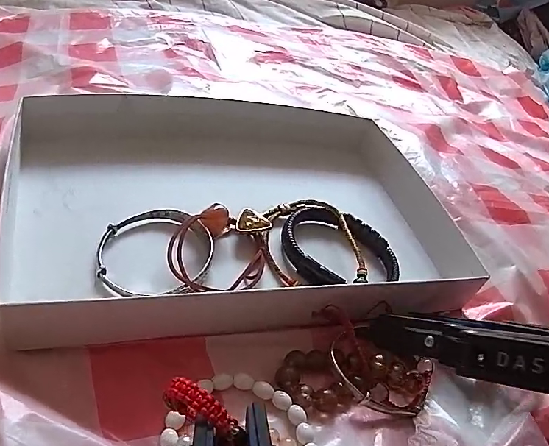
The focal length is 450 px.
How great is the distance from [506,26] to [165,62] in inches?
50.59

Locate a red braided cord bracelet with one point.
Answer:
[195,396]

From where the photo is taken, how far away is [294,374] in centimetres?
20.8

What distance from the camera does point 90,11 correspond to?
22.44 inches

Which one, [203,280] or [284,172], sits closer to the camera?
[203,280]

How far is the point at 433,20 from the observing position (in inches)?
43.27

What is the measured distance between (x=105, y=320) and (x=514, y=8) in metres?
1.585

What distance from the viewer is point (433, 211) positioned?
0.332 metres

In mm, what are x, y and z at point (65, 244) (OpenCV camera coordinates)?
(-114, 9, 232)

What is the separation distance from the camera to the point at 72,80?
39.6cm

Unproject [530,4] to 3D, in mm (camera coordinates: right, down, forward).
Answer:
(859, -764, 1215)

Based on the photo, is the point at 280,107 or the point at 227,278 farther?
the point at 280,107

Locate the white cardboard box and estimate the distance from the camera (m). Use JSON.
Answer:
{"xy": [227, 327], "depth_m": 0.216}

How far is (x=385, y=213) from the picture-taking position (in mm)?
355

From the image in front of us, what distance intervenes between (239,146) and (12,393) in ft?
0.831

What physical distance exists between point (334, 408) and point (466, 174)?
298mm

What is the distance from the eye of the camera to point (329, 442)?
0.187m

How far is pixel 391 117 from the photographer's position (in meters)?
0.474
